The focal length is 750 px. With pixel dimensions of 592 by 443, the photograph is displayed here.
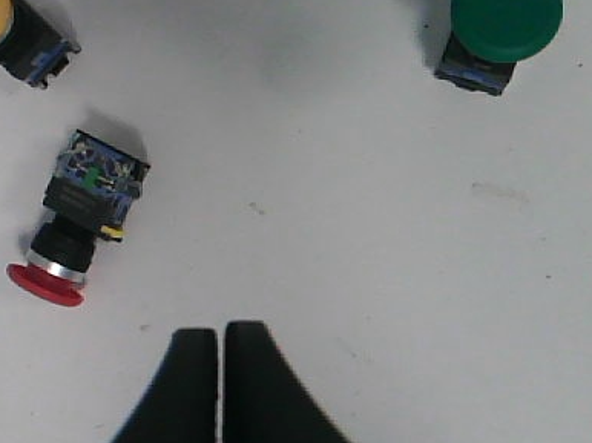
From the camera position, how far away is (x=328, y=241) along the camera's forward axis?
357 millimetres

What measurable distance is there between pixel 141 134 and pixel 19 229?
8.0 cm

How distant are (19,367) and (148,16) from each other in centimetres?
18.7

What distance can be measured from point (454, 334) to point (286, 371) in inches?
10.22

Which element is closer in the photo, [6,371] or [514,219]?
[514,219]

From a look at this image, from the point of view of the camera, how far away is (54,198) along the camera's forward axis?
13.40 inches

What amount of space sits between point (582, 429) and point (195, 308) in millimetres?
179

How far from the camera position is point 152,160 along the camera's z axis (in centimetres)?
36.6

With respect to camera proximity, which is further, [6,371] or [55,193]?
[6,371]

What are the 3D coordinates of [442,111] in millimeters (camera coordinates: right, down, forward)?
(67, -51, 350)

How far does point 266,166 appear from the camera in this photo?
1.181 feet

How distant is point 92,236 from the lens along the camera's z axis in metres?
0.351

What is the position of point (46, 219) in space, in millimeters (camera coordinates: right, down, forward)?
(-126, -1, 373)

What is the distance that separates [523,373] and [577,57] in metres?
0.142

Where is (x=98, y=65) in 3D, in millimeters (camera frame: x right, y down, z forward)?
(-99, -79, 369)

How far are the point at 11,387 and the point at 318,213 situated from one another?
0.580 ft

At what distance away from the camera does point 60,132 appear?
372 millimetres

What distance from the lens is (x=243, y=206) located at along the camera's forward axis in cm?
36.1

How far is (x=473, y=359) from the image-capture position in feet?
1.145

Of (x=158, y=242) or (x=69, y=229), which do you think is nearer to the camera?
(x=69, y=229)

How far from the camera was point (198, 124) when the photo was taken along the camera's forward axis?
0.364 metres
